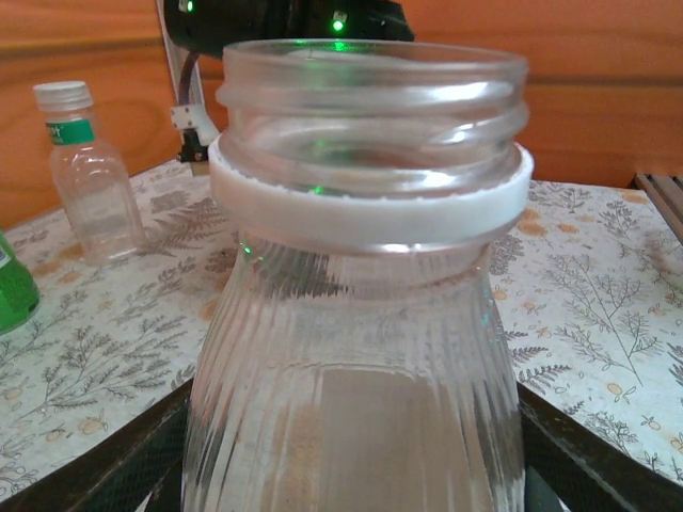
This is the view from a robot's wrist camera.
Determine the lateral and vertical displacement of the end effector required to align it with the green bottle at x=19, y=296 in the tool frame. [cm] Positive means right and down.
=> (-25.4, 9.8)
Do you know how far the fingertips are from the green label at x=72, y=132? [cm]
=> 37.1
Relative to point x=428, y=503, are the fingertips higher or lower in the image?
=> Higher.
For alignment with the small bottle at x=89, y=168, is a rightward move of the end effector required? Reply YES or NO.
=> NO.
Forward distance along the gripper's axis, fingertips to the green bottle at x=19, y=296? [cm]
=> 19.8
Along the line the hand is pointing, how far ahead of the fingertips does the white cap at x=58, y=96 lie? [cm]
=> 28.7
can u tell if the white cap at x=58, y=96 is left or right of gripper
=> left
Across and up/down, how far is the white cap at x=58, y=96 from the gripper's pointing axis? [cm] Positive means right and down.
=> (-23.8, -3.9)
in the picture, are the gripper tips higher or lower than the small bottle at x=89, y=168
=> Lower.
